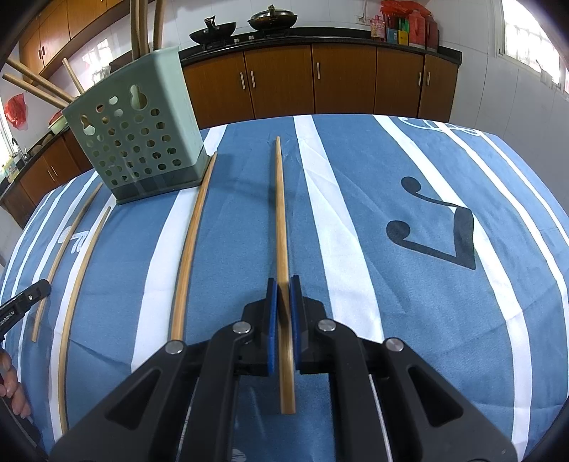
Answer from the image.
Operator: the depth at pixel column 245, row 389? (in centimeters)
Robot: about 9.4 cm
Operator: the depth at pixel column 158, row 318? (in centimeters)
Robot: about 12.3 cm
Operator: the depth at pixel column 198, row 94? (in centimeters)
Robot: about 103.7 cm
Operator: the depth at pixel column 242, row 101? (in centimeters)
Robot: about 112.5 cm
